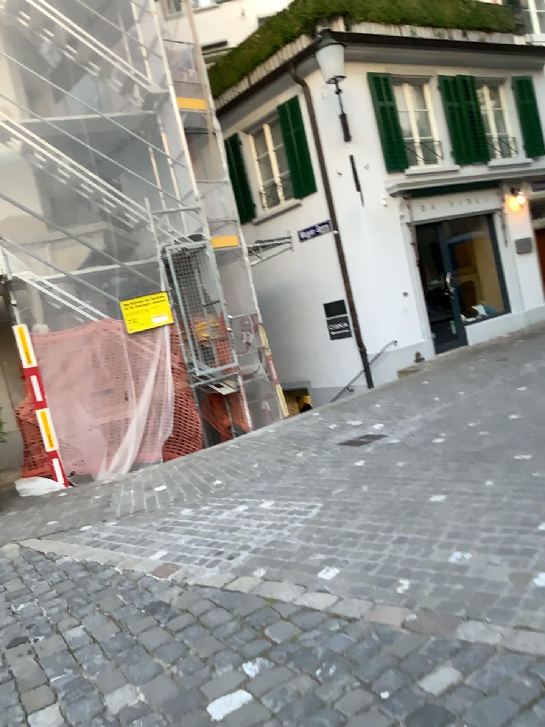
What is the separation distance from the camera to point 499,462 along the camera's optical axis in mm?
4328

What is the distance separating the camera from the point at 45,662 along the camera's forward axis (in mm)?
2877

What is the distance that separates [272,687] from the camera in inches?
91.3

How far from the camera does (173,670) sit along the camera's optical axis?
8.46 feet

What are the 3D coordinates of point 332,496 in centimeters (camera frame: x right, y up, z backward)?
(45, -103, -441)

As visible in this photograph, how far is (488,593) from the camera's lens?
2625mm

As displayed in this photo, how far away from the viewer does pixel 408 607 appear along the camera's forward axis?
267cm

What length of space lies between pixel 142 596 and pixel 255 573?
2.19 ft

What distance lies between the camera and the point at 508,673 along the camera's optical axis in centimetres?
209

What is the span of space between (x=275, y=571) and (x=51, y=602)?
1409 millimetres

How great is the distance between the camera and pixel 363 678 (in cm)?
225

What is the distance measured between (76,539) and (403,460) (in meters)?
2.70

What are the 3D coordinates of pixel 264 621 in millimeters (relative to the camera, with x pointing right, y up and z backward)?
(-34, -1255, -2840)

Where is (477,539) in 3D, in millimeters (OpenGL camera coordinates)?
(1078, -964, -3158)

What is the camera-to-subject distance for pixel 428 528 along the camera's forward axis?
3.45m
